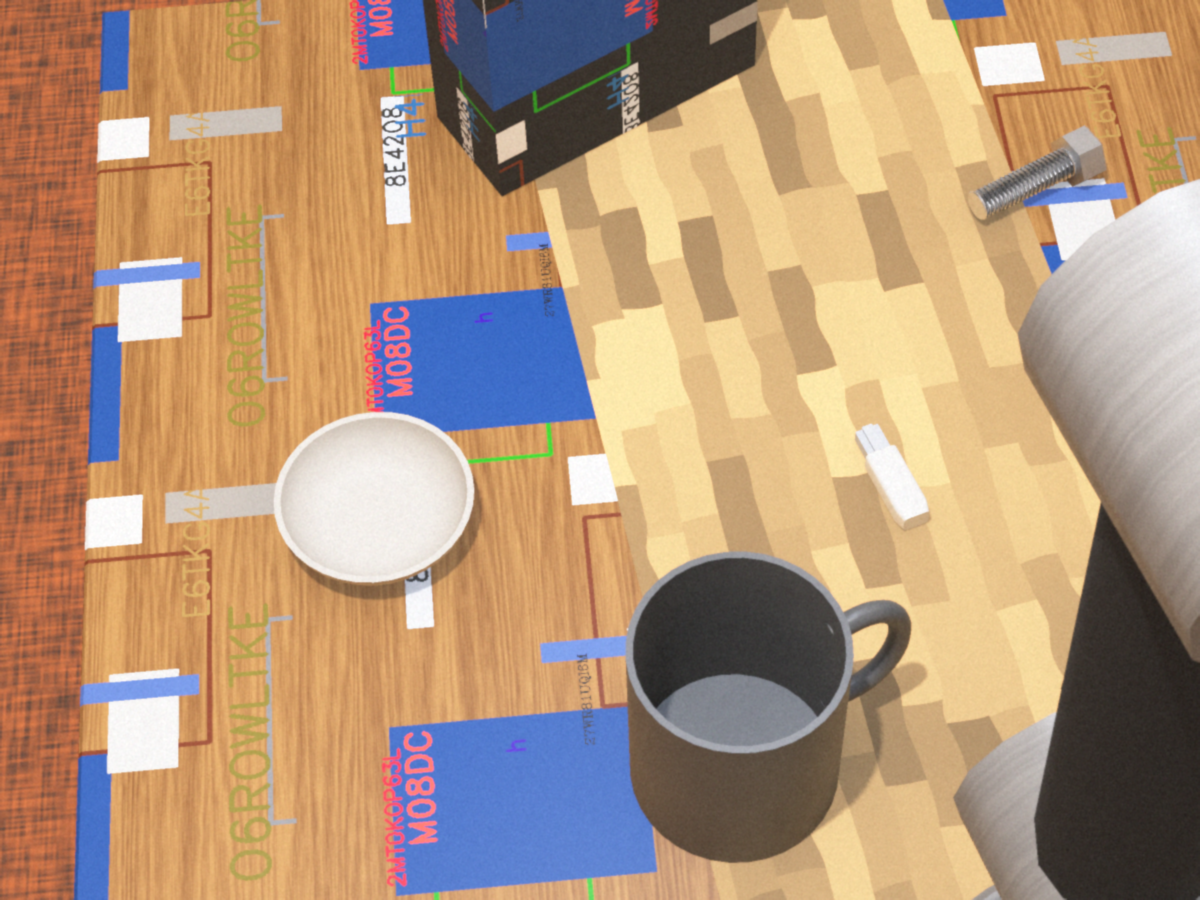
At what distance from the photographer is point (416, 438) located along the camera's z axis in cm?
114.7

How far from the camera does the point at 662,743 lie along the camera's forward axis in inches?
38.37

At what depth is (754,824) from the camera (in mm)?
1011

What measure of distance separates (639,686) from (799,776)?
77mm

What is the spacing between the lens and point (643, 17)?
1202 millimetres

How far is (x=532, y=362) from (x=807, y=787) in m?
0.285

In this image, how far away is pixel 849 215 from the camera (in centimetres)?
123.2

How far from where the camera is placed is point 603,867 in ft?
3.426

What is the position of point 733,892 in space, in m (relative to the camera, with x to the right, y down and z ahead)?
(0.057, 0.188, 1.036)

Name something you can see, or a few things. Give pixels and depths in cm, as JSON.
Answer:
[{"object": "plug", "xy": [892, 478], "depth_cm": 113.2}, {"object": "bowl", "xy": [374, 498], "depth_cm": 114.4}]

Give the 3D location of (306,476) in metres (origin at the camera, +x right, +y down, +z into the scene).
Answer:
(-0.137, 0.012, 1.140)

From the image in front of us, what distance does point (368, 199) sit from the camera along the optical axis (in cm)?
124.6

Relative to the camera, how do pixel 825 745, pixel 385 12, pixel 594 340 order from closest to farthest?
pixel 825 745, pixel 594 340, pixel 385 12

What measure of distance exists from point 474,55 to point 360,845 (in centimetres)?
38.2

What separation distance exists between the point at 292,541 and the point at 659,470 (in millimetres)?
176

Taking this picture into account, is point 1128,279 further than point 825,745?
No

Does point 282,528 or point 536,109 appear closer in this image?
point 282,528

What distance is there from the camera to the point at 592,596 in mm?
1117
